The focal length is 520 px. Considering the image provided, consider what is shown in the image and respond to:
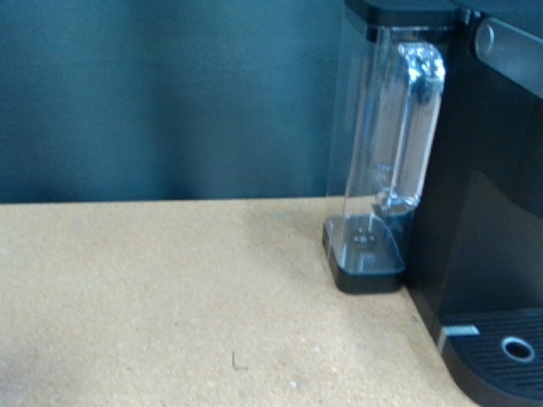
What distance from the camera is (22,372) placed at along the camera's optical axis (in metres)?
0.469

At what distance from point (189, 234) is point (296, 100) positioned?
22.2cm

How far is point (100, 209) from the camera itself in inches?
27.83

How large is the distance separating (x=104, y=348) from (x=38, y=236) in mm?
225

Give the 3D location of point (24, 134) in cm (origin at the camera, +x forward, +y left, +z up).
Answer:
(68.8, 33.5, 9.0)

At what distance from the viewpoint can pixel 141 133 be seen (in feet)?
2.276

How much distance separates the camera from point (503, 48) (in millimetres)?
378

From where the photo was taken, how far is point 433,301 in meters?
0.514

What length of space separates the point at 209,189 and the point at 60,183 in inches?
8.08

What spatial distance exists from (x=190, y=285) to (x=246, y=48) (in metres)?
0.296

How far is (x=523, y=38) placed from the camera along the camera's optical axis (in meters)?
0.354

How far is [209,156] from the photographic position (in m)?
0.712

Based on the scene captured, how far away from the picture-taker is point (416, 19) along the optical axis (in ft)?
1.381

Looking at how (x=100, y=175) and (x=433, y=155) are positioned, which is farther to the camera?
(x=100, y=175)

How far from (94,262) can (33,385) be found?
0.177m

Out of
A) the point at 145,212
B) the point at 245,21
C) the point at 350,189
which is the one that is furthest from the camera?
the point at 145,212

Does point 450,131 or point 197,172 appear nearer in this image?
point 450,131

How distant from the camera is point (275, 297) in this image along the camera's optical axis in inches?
22.26

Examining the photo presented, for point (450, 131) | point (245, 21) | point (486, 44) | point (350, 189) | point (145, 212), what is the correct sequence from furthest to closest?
1. point (145, 212)
2. point (245, 21)
3. point (350, 189)
4. point (450, 131)
5. point (486, 44)

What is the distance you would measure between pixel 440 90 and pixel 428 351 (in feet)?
0.823

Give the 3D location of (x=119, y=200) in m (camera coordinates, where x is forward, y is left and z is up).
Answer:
(0.743, 0.229, 0.003)

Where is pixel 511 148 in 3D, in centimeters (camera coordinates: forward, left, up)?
(37.1, -16.4, 3.9)

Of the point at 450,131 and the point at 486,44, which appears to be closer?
the point at 486,44
